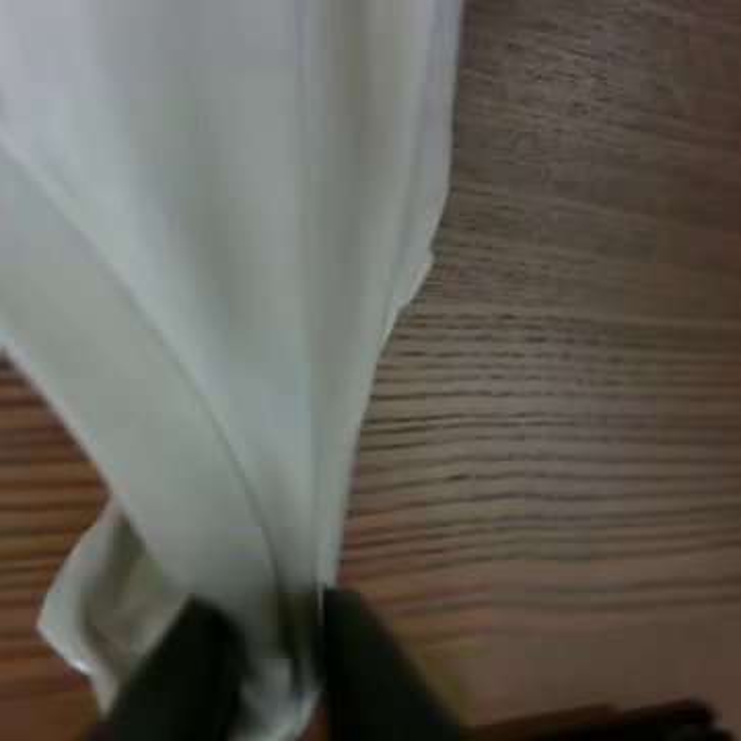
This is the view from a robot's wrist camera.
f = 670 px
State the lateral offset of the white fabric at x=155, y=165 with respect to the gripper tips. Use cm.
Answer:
left: 2.8 cm
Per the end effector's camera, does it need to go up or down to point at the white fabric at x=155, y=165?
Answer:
up
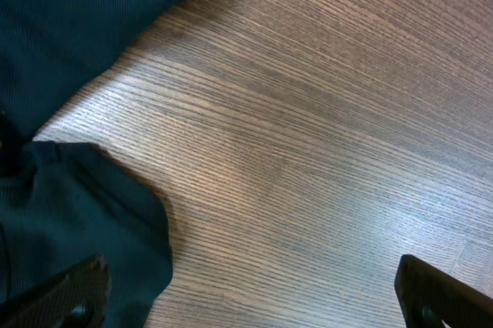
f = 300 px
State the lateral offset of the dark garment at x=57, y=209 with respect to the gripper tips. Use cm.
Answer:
left: 9.2 cm
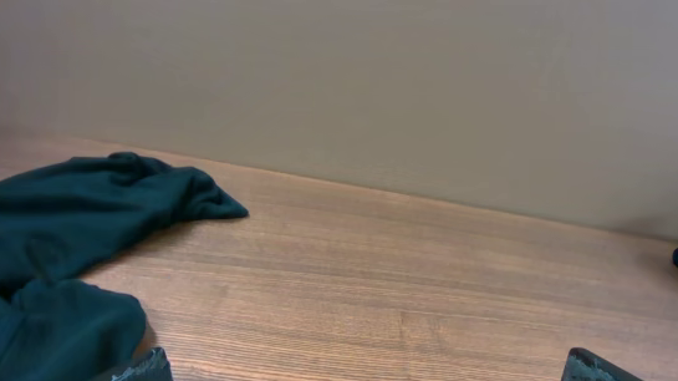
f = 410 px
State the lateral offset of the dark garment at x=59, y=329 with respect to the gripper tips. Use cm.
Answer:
left: 21.0 cm
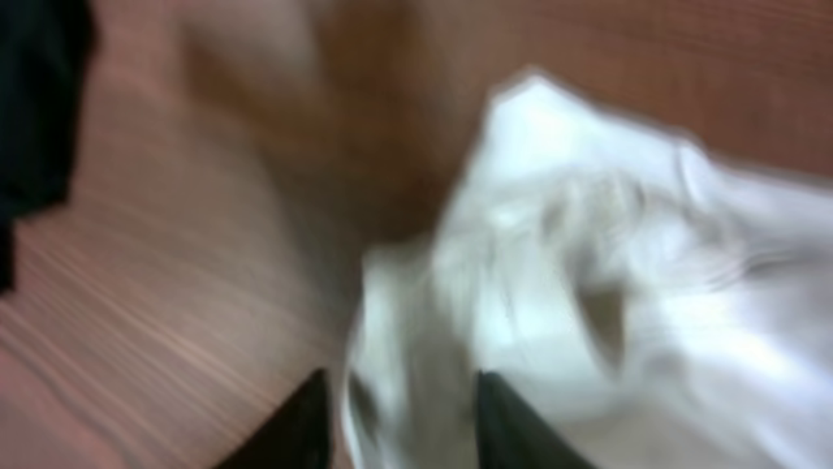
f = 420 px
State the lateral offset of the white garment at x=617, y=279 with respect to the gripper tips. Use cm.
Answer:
right: 8.3 cm
